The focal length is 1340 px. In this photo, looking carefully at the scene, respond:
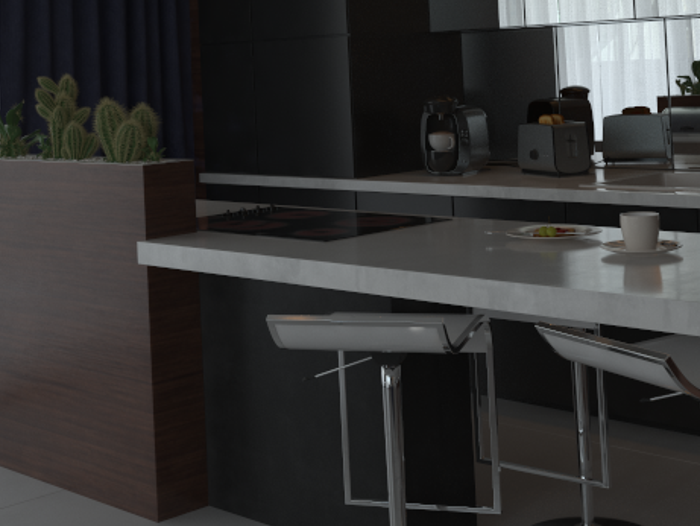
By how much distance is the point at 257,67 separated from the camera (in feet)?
18.3

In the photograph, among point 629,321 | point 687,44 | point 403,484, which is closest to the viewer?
point 629,321

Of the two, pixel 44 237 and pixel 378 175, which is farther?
pixel 378 175

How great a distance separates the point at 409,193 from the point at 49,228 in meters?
1.52

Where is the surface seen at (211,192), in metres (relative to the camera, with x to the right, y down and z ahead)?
(-0.60, -0.31, 5.89)

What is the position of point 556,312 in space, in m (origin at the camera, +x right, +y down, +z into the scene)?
(0.40, 0.09, 2.70)

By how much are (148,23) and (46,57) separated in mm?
555

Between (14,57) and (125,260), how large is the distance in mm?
1812

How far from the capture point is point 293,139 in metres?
5.46

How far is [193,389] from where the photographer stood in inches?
152

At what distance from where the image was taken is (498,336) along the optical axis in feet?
15.9

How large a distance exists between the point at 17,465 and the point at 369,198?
166 cm

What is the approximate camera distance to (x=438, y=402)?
3.45 m

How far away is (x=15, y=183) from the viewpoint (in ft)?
13.6

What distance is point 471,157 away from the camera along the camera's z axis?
5.17 meters

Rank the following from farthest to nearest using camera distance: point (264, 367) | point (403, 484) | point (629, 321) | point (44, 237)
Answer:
point (44, 237)
point (264, 367)
point (403, 484)
point (629, 321)

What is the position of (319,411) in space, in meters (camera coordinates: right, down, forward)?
(-0.08, 0.37, 3.54)

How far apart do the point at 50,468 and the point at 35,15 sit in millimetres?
1990

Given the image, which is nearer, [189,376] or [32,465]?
[189,376]

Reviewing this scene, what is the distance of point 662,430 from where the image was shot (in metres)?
4.46

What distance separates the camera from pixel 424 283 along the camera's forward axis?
293 cm

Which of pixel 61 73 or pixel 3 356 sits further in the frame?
pixel 61 73

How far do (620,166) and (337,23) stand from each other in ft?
3.99
